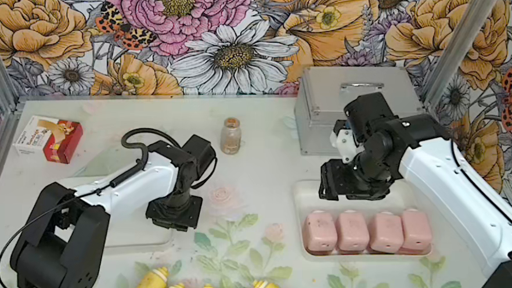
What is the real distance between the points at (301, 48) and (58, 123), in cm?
65.6
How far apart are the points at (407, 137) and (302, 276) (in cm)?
44.5
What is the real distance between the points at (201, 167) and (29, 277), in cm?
36.0
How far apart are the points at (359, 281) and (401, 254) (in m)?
0.103
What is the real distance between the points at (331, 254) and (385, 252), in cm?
10.6
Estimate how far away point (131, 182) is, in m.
0.605
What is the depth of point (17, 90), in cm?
125.9
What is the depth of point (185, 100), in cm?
127.6
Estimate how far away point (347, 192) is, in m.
0.747
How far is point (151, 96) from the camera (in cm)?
127.5
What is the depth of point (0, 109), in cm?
123.5
